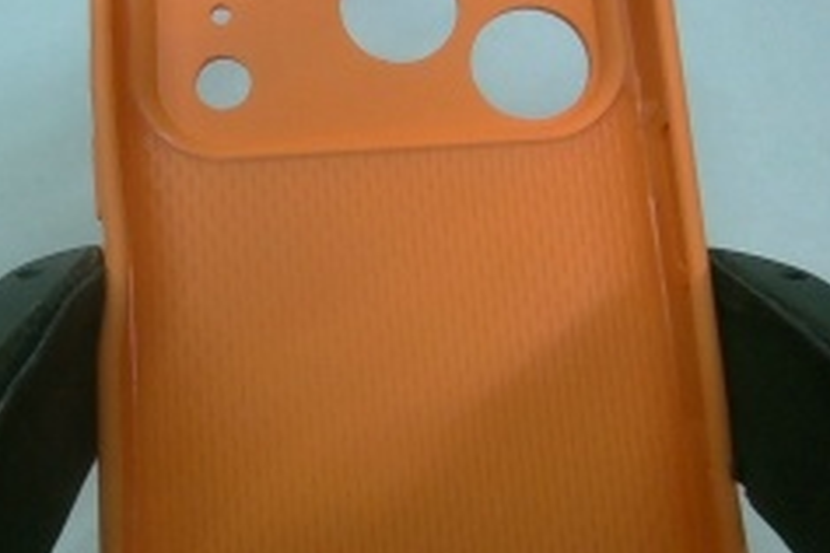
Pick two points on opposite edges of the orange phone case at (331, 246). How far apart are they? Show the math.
Real size ≈ 6.6 cm
Endpoints: (111, 251), (703, 239)
Size in the image = √((703 - 111)² + (251 - 239)²) = 592 px
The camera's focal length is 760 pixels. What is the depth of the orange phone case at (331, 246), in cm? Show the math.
Distance = focal length × real size / size in the image = 760 × 6.6 / 592 = 8.5 cm
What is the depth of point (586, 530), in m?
0.09
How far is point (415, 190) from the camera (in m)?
0.09
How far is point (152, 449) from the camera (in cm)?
8.5
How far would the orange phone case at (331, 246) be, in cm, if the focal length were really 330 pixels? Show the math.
Distance = focal length × real size / size in the image = 330 × 6.6 / 592 = 3.7 cm
